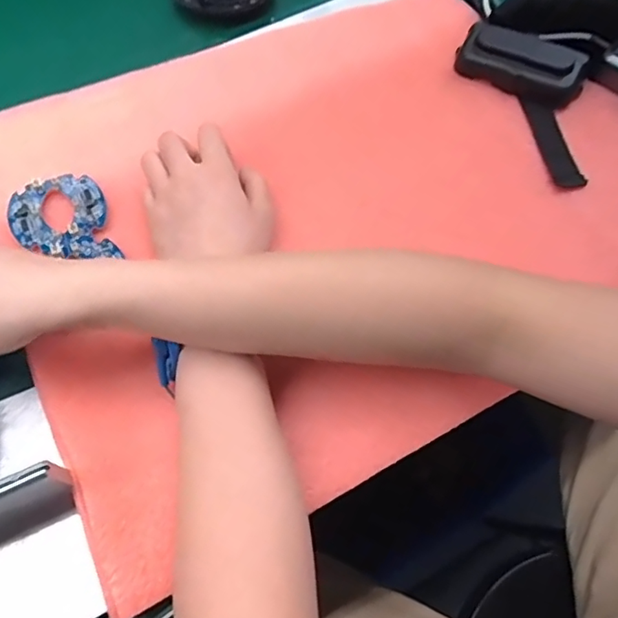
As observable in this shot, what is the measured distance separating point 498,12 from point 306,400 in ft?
1.264

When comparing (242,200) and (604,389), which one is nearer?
(604,389)

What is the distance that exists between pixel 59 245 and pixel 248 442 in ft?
0.649

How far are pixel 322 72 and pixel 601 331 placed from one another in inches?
15.60

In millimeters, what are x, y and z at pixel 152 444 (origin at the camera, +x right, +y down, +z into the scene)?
(-94, 81, 311)

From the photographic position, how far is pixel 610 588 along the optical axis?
0.496m

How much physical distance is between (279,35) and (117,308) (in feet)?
1.169

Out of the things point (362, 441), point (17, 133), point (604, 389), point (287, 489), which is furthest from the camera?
point (17, 133)

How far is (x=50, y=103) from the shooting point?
1.468ft

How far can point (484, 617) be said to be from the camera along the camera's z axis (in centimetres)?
51.2

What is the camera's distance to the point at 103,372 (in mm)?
328

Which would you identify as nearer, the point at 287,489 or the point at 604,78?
the point at 287,489

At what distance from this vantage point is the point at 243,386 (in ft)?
0.999

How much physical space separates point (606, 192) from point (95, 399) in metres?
0.408

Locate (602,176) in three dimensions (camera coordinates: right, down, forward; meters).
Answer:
(0.235, -0.106, 0.416)

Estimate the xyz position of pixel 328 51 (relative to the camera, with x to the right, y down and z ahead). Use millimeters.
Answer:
(19, -255, 513)

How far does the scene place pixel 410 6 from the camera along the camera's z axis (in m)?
0.520

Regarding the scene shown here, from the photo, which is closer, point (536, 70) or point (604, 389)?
point (604, 389)

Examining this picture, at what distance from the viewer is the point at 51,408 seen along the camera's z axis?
0.308 m

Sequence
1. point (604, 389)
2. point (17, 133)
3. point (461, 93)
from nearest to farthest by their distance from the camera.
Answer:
point (604, 389), point (17, 133), point (461, 93)

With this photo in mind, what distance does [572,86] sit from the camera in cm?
43.7

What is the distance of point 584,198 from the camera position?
0.415m

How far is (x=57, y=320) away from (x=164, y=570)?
0.148m
